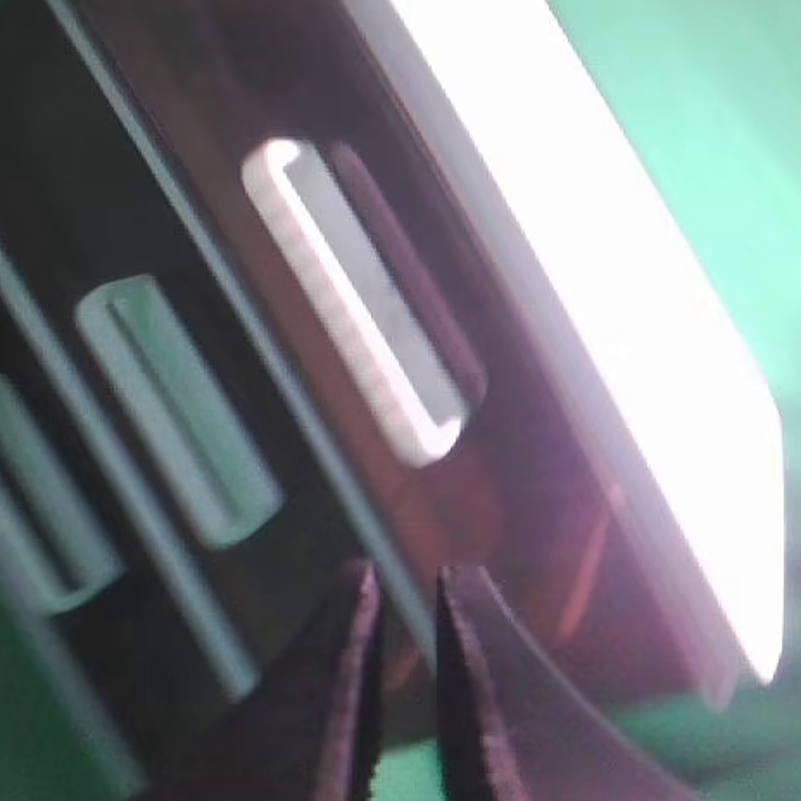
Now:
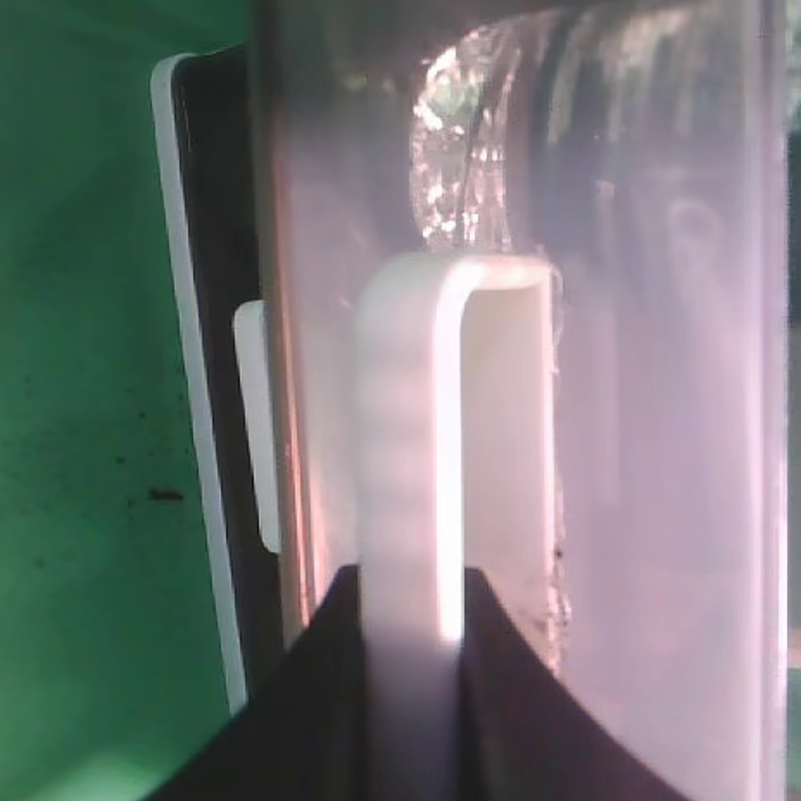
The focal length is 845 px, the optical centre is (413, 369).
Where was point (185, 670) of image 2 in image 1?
[51, 744]
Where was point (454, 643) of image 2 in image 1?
moved
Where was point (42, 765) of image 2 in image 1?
out of view
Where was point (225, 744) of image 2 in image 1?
on the gripper
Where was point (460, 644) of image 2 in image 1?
moved
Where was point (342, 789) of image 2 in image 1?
on the gripper
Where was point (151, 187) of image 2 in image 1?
out of view
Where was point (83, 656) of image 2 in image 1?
out of view
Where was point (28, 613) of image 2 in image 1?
out of view
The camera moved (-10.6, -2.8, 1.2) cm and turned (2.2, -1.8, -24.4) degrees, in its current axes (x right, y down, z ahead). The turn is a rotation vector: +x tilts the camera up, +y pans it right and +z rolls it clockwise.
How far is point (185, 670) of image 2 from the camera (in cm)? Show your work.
In image 1: (51, 744)
Lens distortion: small
With the camera's turn undone = (51, 744) rotated by (-2.2, 1.8, 24.4) degrees = (-52, 598)
Shift in x = -52 - 185 = -237 px
Pixels from centre = -52 - 413 = -465 px
Depth = (focal length * move right - pixels from centre * move ahead) / shift = (845 * (-10.6) - (-465) * 1.2) / (-237) = (-8957 - (-558)) / (-237) = -8399 / (-237) = 35.4 cm
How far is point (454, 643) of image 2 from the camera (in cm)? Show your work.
In image 1: it moved, so can't triangulate
Depth by eye: about 9.2 cm
